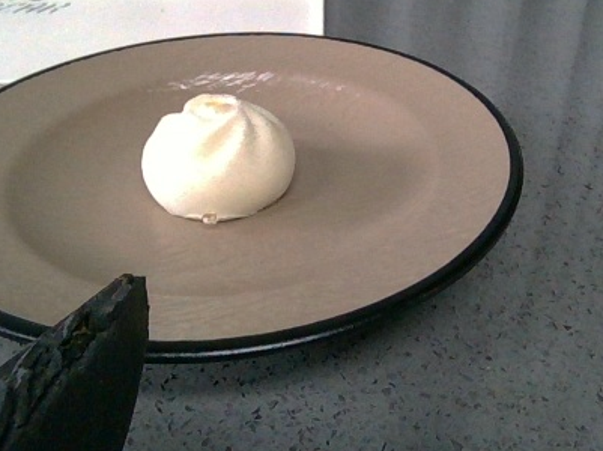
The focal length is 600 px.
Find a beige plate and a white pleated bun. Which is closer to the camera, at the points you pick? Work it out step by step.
Beige plate: pixel (420, 139), depth ~ 26.0 cm
White pleated bun: pixel (218, 158), depth ~ 21.8 cm
Compare the depths: 21.8 < 26.0
Closer: white pleated bun
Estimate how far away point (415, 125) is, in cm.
26.8
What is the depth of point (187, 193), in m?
0.22
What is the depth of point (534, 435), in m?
0.17
